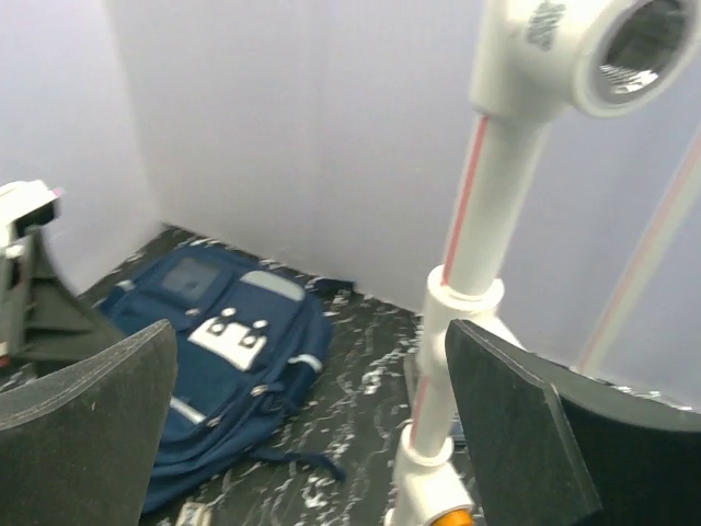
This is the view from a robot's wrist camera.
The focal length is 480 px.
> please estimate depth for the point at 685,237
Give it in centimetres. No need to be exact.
61 centimetres
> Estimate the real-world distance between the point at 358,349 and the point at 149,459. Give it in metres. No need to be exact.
0.69 metres
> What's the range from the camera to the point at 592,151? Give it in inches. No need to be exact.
24 inches
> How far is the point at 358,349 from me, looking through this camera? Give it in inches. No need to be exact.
32 inches
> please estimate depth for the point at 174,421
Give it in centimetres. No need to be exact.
58 centimetres
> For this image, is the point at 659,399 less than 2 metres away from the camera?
yes
